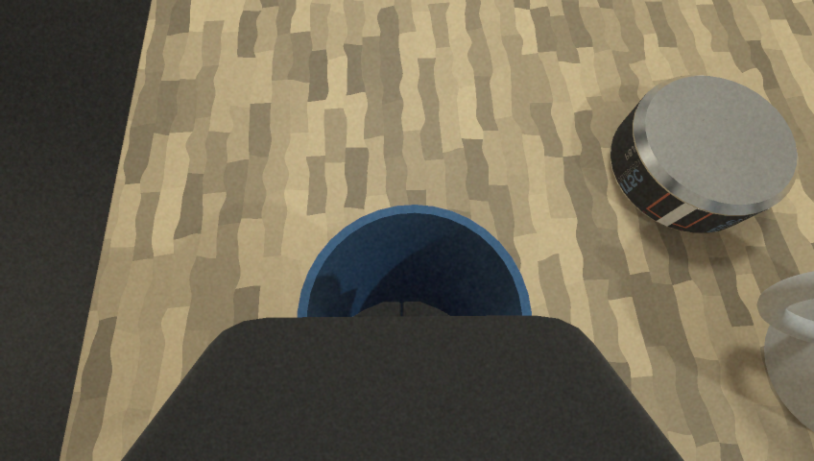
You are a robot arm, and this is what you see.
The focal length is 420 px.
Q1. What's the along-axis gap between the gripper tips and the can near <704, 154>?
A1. Around 85 mm

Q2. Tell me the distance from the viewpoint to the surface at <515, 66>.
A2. Around 276 mm

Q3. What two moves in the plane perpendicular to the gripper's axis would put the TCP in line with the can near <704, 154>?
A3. 154 mm right / 40 mm up

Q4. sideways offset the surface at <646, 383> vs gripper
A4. 122 mm right

